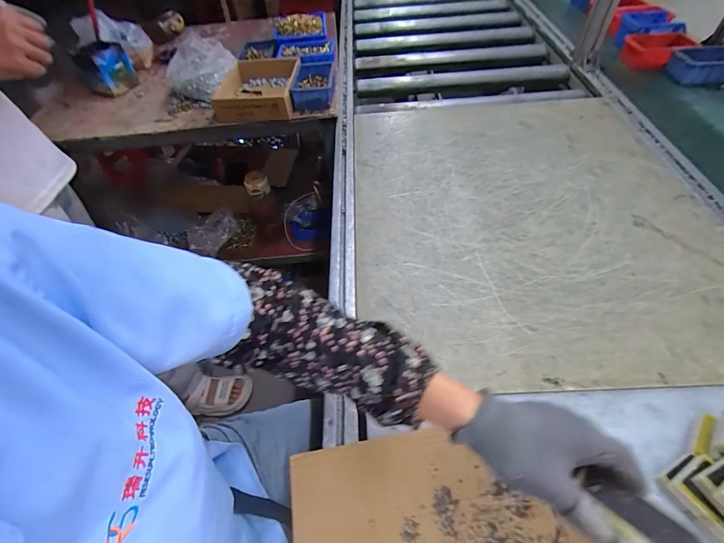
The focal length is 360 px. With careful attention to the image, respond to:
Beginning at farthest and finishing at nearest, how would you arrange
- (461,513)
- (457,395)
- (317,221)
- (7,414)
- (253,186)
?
(317,221) → (253,186) → (461,513) → (457,395) → (7,414)

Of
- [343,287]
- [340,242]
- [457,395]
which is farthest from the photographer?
[340,242]

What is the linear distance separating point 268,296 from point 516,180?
22.20 inches

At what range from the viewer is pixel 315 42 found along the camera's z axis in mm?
1003

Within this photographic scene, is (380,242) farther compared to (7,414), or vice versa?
(380,242)

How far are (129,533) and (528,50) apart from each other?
1.387 m

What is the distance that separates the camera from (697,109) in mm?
799

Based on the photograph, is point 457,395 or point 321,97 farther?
point 321,97

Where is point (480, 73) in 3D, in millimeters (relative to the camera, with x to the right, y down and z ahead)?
(339, -565, 1032)

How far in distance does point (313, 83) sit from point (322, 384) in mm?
798

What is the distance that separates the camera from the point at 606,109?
84.4 cm

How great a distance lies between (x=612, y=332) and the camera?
489mm

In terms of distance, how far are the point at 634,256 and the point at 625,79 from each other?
0.622 m

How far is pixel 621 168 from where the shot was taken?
69.2 centimetres

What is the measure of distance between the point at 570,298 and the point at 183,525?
1.716ft

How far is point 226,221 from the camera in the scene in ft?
3.838

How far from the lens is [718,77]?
0.848 m

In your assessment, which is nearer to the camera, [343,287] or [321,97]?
[343,287]

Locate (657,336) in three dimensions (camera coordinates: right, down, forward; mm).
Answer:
(393, 86, 481)

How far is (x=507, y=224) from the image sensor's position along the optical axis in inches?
24.61

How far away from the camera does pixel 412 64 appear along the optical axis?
3.675 ft

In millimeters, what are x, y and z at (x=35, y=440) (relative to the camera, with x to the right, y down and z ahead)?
(-150, 78, 167)

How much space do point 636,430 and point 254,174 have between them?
3.551 feet
